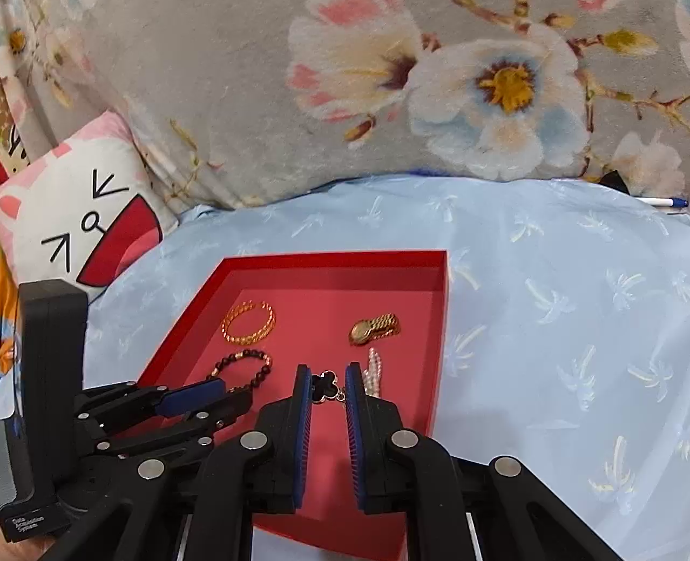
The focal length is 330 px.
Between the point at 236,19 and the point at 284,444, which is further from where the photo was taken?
the point at 236,19

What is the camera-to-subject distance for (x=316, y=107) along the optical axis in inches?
15.45

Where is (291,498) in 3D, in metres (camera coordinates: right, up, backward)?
(-0.012, -0.048, -0.062)

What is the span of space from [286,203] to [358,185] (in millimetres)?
123

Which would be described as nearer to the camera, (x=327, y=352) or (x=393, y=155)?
(x=327, y=352)

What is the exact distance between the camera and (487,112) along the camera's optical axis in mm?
329

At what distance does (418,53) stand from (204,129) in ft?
1.11

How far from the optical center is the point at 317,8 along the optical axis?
276 millimetres

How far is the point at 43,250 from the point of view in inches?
15.53

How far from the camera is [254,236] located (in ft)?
1.48

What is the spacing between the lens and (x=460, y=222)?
342mm

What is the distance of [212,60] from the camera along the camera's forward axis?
351 millimetres

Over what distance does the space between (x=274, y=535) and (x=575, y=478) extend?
20.6 centimetres

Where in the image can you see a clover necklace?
[326,379]

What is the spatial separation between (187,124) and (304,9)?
27.4 centimetres

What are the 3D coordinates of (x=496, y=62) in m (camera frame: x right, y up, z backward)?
(0.164, 0.232, -0.273)

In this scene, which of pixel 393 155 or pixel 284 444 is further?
pixel 393 155

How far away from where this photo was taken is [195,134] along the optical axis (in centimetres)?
46.5
